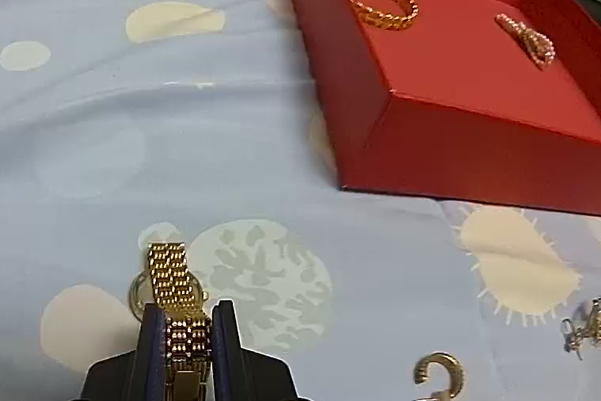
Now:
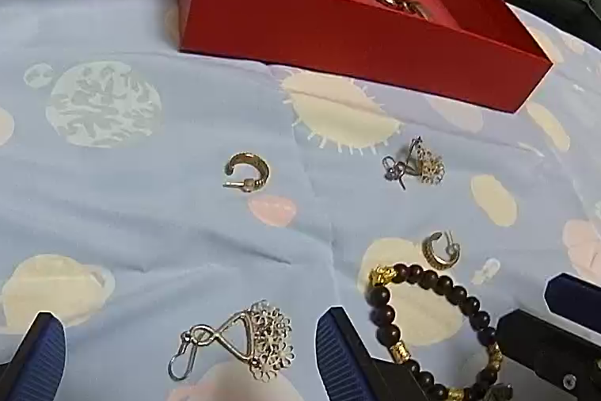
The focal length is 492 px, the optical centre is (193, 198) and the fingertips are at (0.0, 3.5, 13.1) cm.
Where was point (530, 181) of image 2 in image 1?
out of view
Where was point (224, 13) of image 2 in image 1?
[402, 145]
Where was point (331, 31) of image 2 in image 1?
[508, 158]
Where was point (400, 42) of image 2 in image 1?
[571, 165]
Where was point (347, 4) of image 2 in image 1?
[532, 130]
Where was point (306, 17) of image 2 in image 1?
[485, 144]
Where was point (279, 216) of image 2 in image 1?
out of view
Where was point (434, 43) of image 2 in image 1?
[600, 163]
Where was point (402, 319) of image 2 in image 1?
out of view
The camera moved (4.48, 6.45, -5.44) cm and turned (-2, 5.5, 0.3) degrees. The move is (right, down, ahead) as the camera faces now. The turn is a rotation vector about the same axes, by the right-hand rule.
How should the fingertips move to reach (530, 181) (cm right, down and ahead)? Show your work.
Same point in image 1: out of view, so can't triangulate
Depth ≈ 24.5 cm
Right of the camera ≈ 20.2 cm
Down from the camera ≈ -1.1 cm
Offset = (right, down, depth) - fingertips = (20.2, -1.1, 24.5) - (0.0, 3.5, 13.1) = (20.2, -4.6, 11.4) cm
If I closed now, would that point be between the fingertips? no
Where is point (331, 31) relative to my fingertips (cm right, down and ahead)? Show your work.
Same point in image 1: (508, 158)
Lens distortion: too large to triangulate
Depth ≈ 23.3 cm
Right of the camera ≈ 7.0 cm
Down from the camera ≈ -8.5 cm
Offset = (right, down, depth) - fingertips = (7.0, -8.5, 23.3) - (0.0, 3.5, 13.1) = (7.0, -12.0, 10.2) cm
If I closed now, would that point be between the fingertips? no
